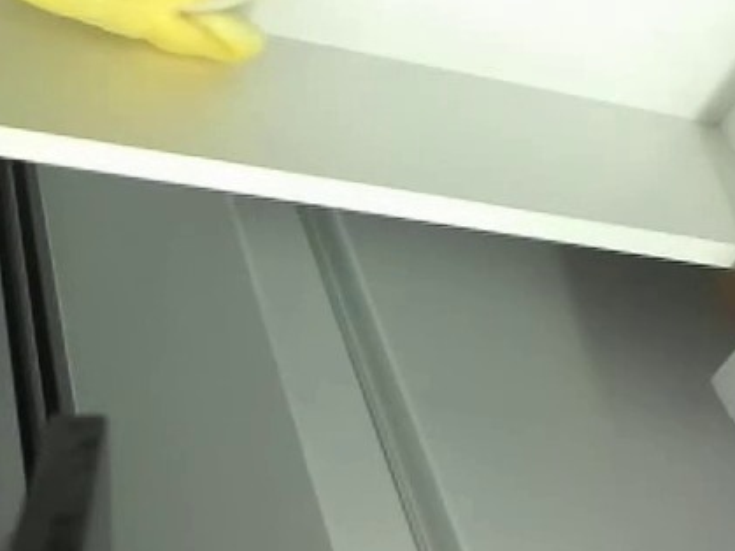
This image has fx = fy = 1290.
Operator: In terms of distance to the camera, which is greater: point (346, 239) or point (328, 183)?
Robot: point (346, 239)
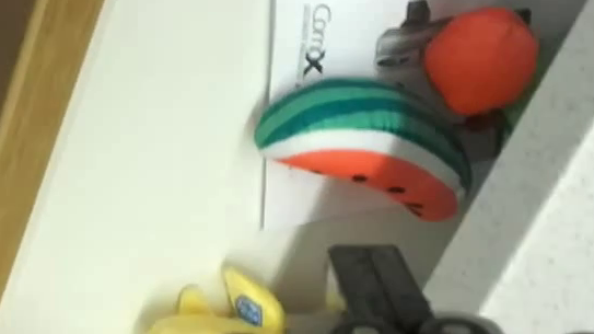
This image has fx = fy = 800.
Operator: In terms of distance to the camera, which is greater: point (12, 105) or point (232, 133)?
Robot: point (232, 133)
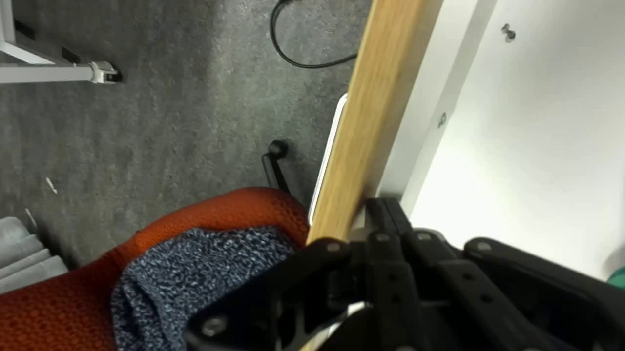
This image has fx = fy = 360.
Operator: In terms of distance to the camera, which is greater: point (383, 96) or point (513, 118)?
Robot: point (513, 118)
